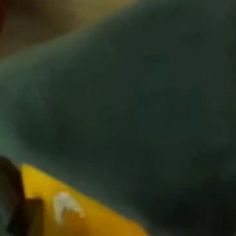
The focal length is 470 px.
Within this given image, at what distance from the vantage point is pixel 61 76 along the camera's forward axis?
120 mm

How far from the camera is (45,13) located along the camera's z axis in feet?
0.610

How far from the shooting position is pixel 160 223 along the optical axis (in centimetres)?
13.0

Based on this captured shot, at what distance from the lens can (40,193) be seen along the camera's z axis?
151 mm

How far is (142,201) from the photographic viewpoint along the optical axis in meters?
0.128

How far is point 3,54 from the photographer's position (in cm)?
19.4
